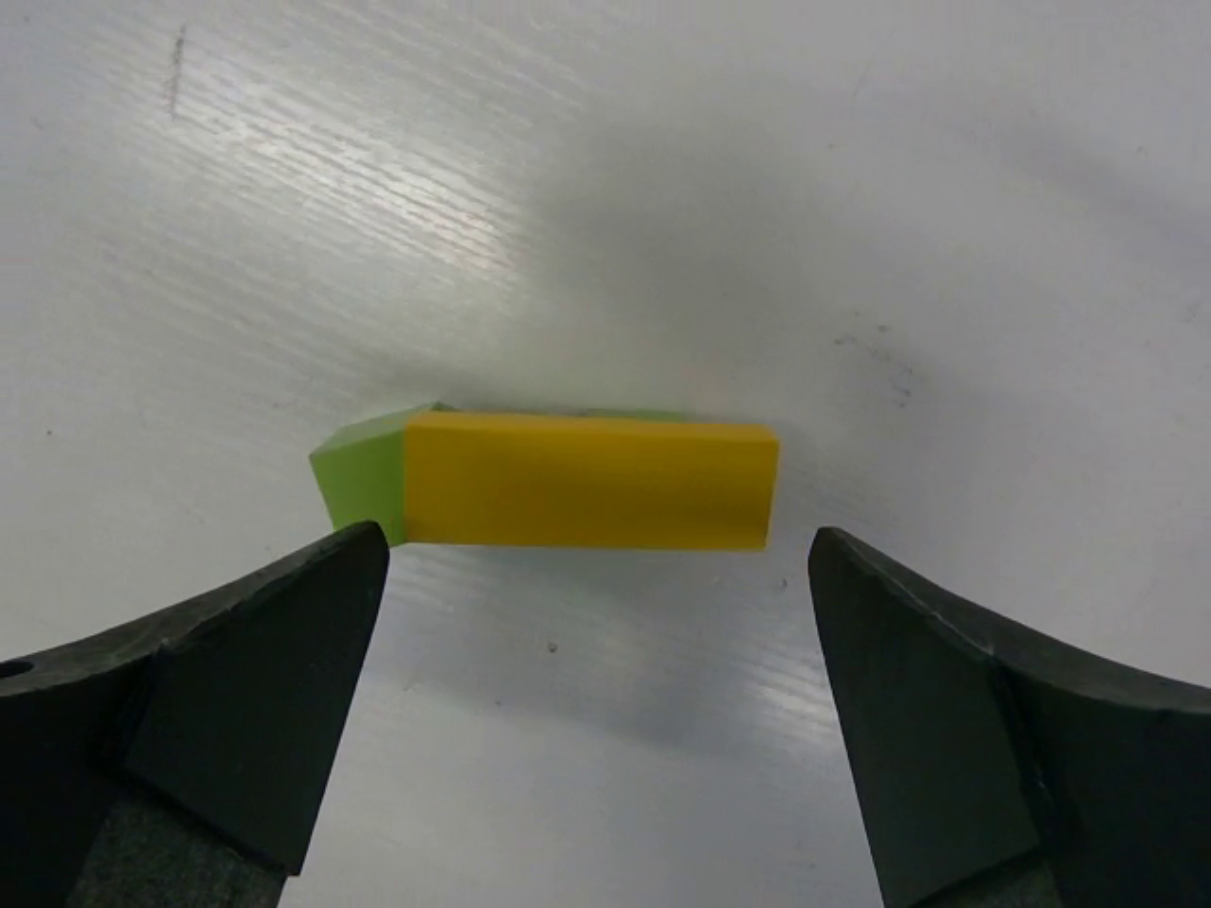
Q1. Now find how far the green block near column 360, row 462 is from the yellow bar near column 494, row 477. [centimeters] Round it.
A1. 3

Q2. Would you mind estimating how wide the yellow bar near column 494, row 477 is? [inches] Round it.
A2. 1

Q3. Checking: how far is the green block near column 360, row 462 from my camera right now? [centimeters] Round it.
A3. 16

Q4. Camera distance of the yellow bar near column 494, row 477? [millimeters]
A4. 149

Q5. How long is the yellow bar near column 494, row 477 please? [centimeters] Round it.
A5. 7

